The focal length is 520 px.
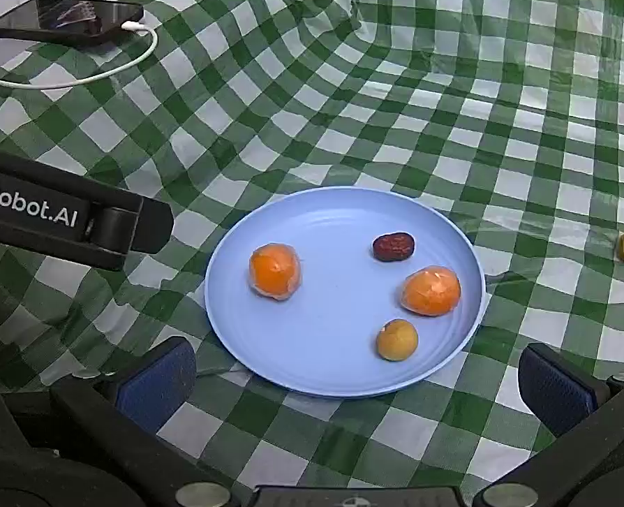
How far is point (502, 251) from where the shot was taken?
1.323 feet

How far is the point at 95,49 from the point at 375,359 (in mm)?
342

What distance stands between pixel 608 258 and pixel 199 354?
1.086ft

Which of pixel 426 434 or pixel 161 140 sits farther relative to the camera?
pixel 161 140

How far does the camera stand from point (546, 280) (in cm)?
37.6

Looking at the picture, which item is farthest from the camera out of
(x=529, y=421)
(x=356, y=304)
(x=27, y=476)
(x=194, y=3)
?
(x=194, y=3)

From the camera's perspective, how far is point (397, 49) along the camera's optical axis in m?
0.643

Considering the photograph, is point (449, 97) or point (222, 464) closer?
point (222, 464)

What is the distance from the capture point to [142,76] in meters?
0.428

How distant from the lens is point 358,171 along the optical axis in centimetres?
49.0

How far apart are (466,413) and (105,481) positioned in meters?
0.284

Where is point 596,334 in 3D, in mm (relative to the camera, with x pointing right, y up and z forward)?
(203, -62, 333)

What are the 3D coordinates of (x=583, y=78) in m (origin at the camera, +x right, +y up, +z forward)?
(0.325, 0.210, 0.543)

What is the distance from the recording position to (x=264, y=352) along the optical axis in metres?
0.347

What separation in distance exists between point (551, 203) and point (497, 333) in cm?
16.2

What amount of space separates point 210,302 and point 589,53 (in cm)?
52.4

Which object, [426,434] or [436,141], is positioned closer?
[426,434]

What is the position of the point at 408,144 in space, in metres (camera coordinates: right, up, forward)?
(0.098, 0.110, 0.517)

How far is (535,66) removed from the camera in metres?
0.563

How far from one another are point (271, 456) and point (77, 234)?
21.8 cm

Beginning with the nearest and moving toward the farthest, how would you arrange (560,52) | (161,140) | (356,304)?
(356,304)
(161,140)
(560,52)

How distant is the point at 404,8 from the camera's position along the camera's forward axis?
617 millimetres

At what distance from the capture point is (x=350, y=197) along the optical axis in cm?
43.4
